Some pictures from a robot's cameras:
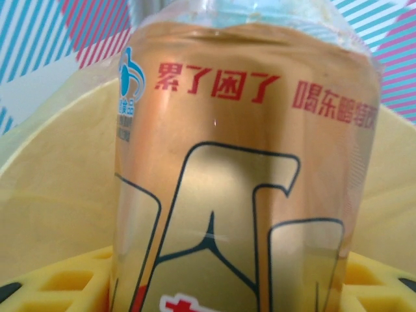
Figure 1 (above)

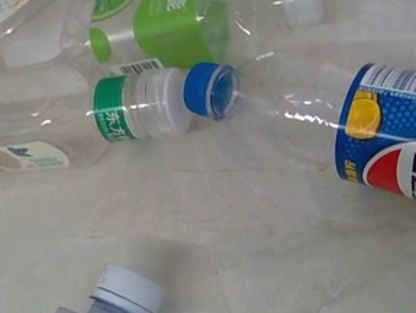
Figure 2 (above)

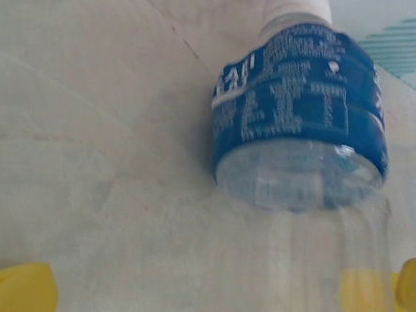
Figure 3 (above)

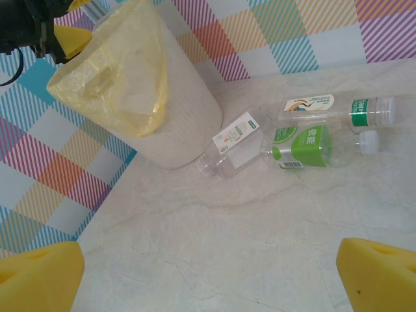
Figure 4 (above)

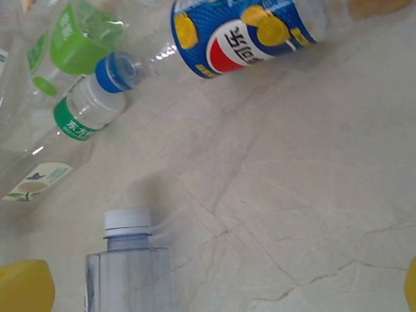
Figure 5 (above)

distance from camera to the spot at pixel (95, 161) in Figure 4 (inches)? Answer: 29.8
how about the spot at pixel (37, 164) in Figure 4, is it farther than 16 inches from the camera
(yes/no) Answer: Yes.
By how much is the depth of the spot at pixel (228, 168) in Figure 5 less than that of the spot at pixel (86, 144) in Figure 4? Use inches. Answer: 19.3
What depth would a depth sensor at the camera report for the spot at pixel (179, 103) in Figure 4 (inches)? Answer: 19.5
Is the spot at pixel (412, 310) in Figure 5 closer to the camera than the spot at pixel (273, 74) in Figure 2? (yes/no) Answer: Yes.
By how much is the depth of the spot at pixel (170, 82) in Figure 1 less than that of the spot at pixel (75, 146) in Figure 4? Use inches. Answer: 25.9
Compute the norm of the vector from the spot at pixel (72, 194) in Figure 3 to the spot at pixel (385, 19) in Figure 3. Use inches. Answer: 9.0
